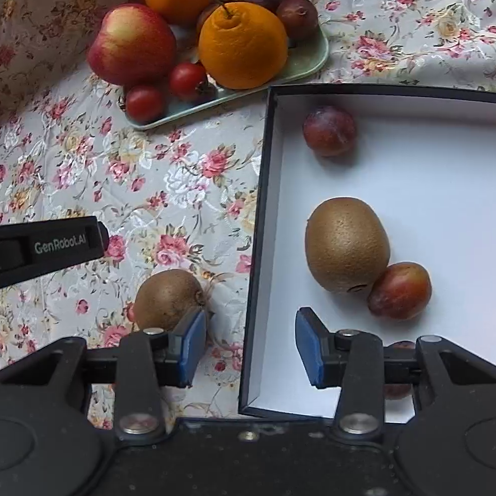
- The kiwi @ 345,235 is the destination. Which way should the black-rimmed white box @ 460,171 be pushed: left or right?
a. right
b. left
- b
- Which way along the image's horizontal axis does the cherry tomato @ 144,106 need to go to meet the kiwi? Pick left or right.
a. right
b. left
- a
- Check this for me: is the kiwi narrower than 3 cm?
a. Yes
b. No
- b
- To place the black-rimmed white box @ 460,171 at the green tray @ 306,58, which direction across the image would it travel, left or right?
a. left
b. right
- a
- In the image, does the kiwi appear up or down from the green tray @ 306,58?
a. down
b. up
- a
